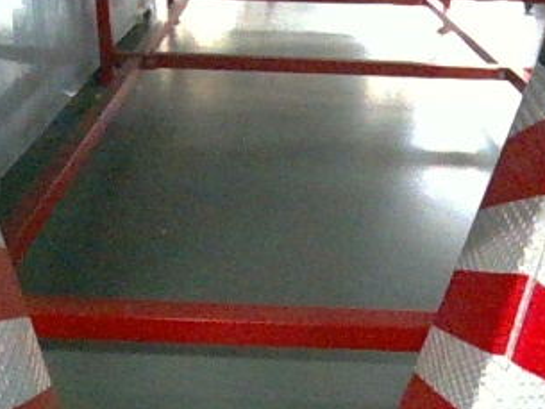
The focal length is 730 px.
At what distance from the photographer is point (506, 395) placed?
55.3 centimetres

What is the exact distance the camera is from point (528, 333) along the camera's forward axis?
21.14 inches

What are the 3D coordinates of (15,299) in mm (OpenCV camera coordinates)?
(-200, 74, 556)

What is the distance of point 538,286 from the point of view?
0.527 m

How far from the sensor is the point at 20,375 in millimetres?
538

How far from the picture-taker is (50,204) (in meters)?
1.216

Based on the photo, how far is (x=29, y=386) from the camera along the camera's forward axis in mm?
563

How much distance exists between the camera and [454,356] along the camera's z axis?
625mm

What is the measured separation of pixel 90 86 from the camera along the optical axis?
2122 mm

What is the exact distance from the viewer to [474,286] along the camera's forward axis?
612 mm
